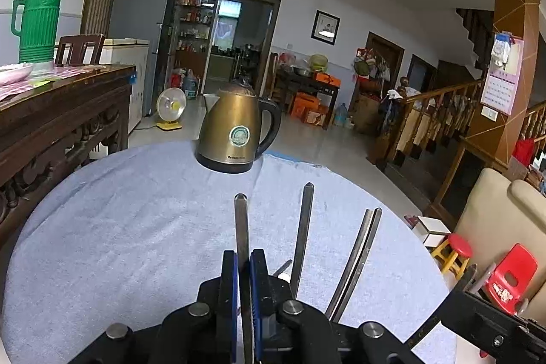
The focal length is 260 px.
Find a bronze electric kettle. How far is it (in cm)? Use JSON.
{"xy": [228, 145], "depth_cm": 62.4}
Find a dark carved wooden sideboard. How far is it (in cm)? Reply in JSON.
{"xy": [44, 133], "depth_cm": 38.9}
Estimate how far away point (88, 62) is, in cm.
105.8
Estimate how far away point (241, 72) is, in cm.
467.9
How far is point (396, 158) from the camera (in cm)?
289.5
